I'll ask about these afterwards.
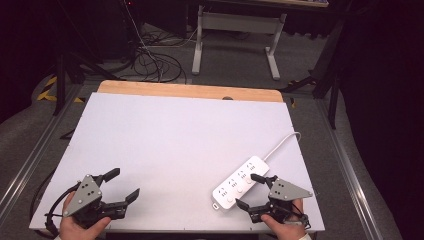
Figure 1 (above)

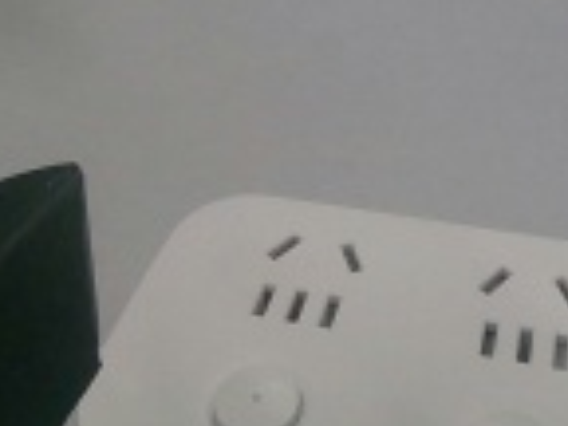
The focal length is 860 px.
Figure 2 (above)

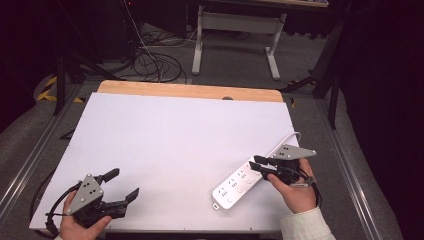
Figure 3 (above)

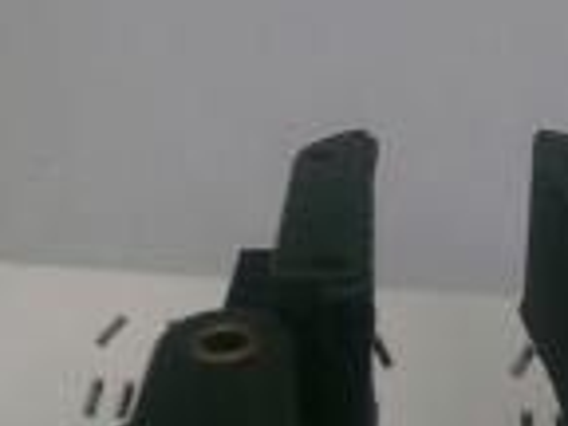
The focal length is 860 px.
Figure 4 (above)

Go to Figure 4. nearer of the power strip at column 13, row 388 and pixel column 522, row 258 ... The power strip at column 13, row 388
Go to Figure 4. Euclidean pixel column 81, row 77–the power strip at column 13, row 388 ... 118 mm
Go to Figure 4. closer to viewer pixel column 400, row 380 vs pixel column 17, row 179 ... Pixel column 400, row 380
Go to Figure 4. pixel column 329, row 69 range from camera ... 260 mm
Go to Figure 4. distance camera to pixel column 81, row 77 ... 268 mm
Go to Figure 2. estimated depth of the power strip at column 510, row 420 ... 139 mm
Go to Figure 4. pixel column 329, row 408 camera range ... 75 mm
